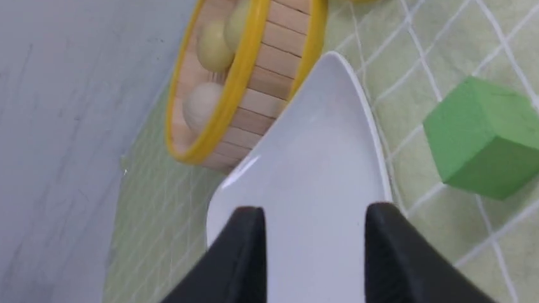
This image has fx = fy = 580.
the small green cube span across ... 5.3 centimeters
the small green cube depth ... 23.0 centimeters
